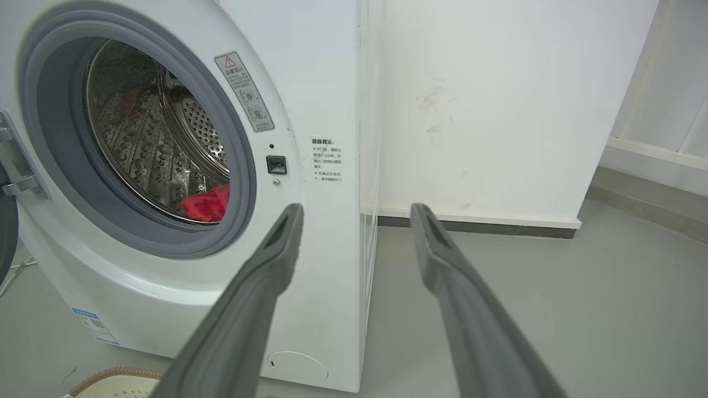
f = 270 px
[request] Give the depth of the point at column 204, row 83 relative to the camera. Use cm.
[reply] 28.4 cm from the camera.
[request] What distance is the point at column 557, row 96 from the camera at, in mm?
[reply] Estimated at 724 mm.
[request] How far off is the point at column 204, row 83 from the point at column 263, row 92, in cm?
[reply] 6.4 cm
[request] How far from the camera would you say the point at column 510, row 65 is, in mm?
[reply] About 713 mm.
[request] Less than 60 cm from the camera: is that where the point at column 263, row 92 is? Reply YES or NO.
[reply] YES
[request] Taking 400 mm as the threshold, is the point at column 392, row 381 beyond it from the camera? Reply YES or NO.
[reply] YES
